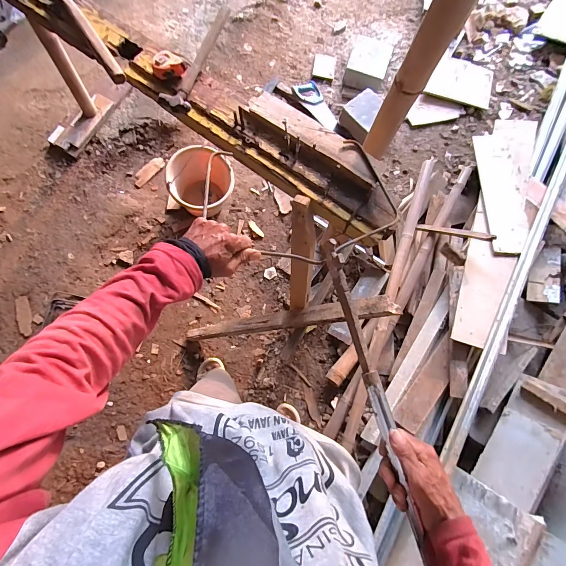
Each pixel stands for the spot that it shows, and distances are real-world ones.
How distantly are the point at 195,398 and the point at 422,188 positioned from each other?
1.431 m

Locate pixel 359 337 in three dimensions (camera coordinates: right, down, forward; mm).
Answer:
(121, 87, 514)

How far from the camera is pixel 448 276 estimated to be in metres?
1.405

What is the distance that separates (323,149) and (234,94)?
26.3cm

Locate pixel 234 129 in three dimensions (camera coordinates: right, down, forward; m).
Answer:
(-0.110, -0.341, 0.727)

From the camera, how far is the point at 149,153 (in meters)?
1.658

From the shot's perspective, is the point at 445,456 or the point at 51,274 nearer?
the point at 445,456

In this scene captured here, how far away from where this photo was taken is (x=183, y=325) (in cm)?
143.3

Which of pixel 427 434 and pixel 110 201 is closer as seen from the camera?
pixel 427 434

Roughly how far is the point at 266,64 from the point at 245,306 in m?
1.462

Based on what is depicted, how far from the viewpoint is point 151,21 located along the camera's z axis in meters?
1.892

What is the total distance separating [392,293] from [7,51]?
257.6 cm

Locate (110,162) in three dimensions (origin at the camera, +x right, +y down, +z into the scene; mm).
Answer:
(-879, -609, 1631)

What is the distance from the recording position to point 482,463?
116.5 cm

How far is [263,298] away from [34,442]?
1.272m

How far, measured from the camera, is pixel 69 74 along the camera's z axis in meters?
1.392

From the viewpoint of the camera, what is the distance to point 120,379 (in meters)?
1.366

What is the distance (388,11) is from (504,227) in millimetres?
1759

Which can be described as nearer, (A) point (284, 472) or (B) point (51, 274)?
(A) point (284, 472)

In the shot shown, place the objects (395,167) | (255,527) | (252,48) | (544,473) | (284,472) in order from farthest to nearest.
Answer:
(252,48) > (395,167) > (544,473) > (284,472) > (255,527)

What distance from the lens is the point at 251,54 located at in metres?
1.939

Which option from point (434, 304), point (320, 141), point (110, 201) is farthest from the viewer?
point (110, 201)

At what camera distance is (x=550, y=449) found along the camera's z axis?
41.47 inches
